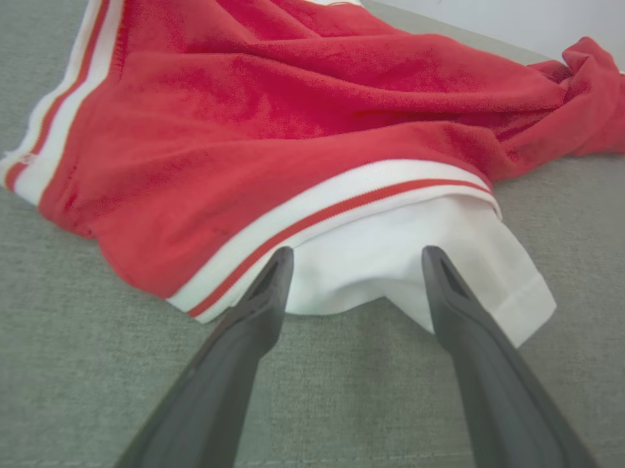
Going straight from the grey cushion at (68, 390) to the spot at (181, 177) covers 78 mm.
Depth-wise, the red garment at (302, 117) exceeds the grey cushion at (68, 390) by 59 mm.
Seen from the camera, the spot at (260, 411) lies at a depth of 107 mm.
